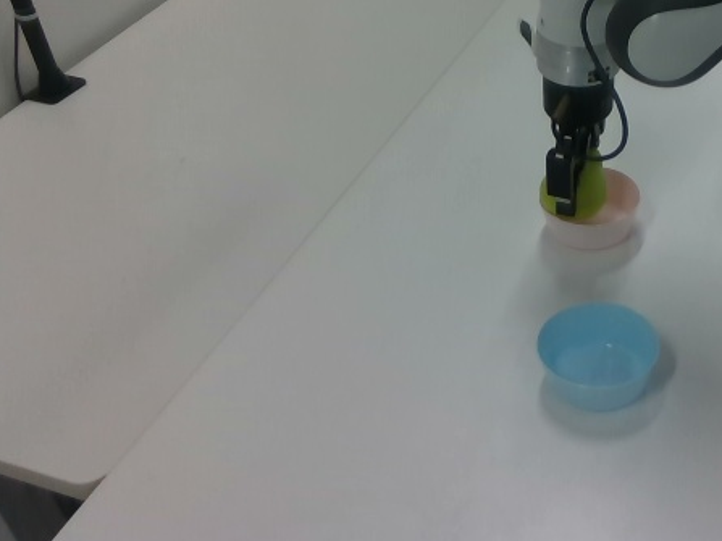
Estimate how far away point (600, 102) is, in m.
0.99
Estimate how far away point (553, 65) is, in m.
0.96
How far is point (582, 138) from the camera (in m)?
1.04
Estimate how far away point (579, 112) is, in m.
0.99
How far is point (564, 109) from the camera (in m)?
1.00
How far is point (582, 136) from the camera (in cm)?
103.5
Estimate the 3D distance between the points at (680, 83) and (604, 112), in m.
0.16
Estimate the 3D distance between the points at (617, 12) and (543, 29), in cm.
12.7
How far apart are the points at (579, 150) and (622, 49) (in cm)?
21.0
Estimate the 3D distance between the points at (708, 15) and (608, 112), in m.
0.22
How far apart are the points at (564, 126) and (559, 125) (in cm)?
0.6
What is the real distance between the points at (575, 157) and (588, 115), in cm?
6.0
